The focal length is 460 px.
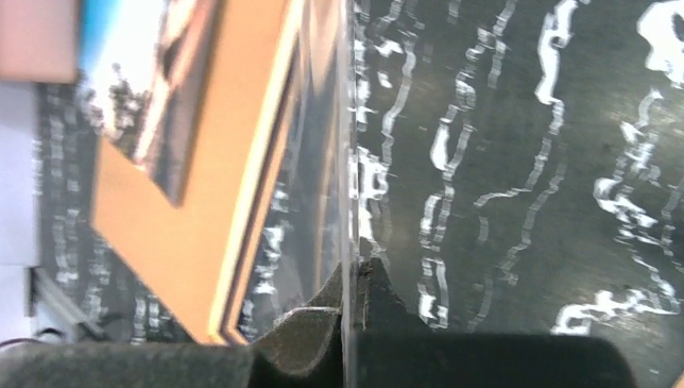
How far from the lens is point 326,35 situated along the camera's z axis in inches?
13.17

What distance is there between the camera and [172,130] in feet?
1.615

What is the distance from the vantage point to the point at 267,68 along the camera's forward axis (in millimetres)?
386

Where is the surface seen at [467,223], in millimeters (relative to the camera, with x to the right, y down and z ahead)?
(76, 18, 273)

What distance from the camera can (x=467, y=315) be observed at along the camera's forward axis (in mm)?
274

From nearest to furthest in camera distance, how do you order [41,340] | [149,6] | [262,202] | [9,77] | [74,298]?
1. [262,202]
2. [149,6]
3. [9,77]
4. [74,298]
5. [41,340]

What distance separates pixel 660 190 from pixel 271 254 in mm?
292

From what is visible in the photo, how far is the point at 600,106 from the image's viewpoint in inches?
8.64

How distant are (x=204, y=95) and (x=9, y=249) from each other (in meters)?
0.599

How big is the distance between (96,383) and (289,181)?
1.142ft

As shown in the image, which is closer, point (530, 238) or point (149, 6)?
point (530, 238)

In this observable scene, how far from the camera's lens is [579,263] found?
229 mm

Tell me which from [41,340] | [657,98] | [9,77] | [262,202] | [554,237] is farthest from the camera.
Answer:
[41,340]

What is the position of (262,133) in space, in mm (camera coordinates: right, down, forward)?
(-65, -50, 394)

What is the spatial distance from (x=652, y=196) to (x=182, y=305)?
1.473ft

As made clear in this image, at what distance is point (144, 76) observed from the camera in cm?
52.6

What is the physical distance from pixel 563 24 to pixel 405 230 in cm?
15.1

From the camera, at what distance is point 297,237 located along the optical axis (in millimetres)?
376

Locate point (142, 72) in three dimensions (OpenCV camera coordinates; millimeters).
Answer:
(-216, -132, 528)

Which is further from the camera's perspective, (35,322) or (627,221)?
(35,322)

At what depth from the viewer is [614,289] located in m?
0.217

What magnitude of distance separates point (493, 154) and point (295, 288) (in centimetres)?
20.1

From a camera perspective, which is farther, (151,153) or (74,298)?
(74,298)
